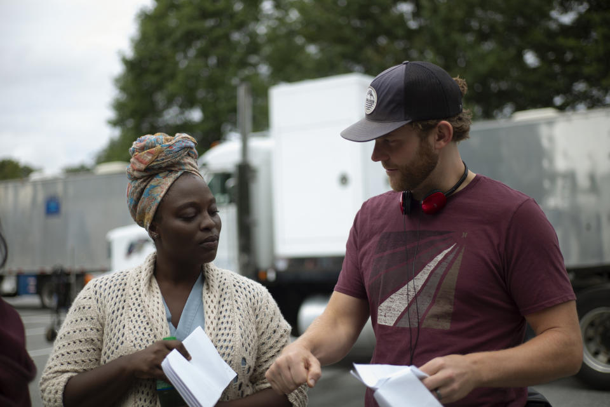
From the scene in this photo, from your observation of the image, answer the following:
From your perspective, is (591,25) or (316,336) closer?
(316,336)

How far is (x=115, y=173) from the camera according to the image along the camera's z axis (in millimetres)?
16484

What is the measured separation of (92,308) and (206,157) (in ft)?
24.1

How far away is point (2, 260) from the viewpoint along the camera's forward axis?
5.41ft

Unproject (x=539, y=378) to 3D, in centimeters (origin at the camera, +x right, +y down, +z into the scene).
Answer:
(67, 50, 178)

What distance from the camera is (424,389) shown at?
1.64 metres

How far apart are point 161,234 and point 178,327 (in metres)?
0.35

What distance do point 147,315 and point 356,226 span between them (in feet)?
2.67

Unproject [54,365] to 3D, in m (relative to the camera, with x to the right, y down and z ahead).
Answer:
(-0.84, 0.54, 2.08)

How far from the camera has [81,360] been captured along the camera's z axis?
2.09 meters

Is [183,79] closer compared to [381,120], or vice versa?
[381,120]

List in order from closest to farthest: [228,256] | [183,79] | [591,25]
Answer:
[228,256] < [591,25] < [183,79]

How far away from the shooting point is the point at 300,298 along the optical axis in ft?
28.9

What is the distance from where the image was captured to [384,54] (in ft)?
57.8

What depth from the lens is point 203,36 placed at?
1000 inches

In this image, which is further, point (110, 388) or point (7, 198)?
point (7, 198)

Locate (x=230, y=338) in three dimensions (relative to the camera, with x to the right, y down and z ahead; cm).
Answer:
(-25, 46, 214)

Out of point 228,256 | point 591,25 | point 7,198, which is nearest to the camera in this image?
point 228,256

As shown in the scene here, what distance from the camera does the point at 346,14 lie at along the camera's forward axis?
59.8 feet

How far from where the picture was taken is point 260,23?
2620 cm

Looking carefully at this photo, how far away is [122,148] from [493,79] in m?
19.5

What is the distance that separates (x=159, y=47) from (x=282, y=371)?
80.7 ft

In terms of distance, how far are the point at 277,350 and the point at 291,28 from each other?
809 inches
